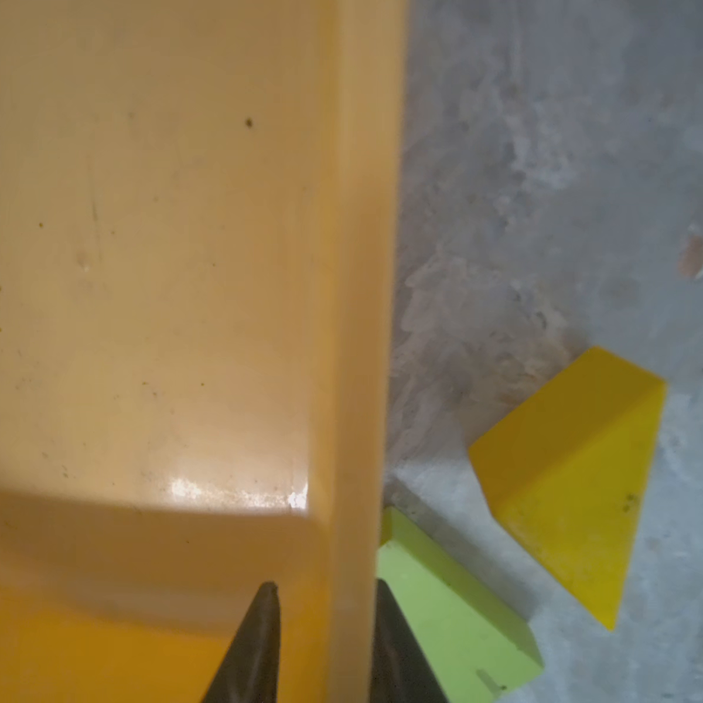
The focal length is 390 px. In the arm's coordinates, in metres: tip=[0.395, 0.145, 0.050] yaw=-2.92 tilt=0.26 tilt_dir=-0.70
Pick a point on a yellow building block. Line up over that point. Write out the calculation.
Yellow building block: pixel (563, 462)
Spot straight below the gripper: (340, 517)
Error right in the image ≈ 0.049 m
Error up in the image ≈ 0.036 m
Image right, in the arm's axes = (cos(yaw), sin(yaw)) = (cos(-2.92), sin(-2.92)) = (-0.976, -0.220)
Image up, in the arm's axes = (-sin(yaw), cos(yaw)) = (0.220, -0.976)
Move = error right × image right + error up × image up = 0.049 × (-0.976, -0.220) + 0.036 × (0.220, -0.976) = (-0.040, -0.046) m
New position = tip + move = (0.395, 0.145) + (-0.040, -0.046) = (0.355, 0.099) m
Length of the move = √((-0.040)² + (-0.046)²) = 0.061 m
Lined up already (within 0.02 m)? 0.061 ≥ 0.02, so no
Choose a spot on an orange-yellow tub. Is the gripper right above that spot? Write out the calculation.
Orange-yellow tub: pixel (86, 194)
Spot straight below the gripper: (340, 517)
Error right in the image ≈ -0.068 m
Error up in the image ≈ 0.089 m
Image right, in the arm's axes = (cos(yaw), sin(yaw)) = (cos(-2.92), sin(-2.92)) = (-0.976, -0.220)
Image up, in the arm's axes = (-sin(yaw), cos(yaw)) = (0.220, -0.976)
Move = error right × image right + error up × image up = -0.068 × (-0.976, -0.220) + 0.089 × (0.220, -0.976) = (0.086, -0.072) m
New position = tip + move = (0.395, 0.145) + (0.086, -0.072) = (0.481, 0.073) m
Length of the move = √(0.086² + (-0.072)²) = 0.112 m
Lined up (within 0.02 m)? 0.112 ≥ 0.02, so no
